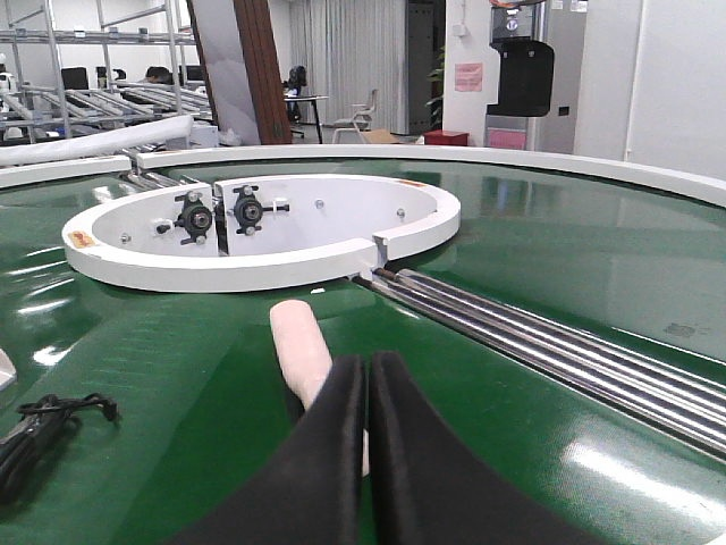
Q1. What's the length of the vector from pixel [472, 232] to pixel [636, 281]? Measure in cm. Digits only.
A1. 28.4

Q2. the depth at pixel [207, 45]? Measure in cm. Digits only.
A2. 229.2

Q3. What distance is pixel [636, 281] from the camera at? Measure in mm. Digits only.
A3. 704

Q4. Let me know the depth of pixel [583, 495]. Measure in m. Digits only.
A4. 0.357

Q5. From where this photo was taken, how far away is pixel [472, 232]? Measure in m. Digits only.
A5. 0.928

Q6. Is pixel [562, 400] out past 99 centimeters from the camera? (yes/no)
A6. no

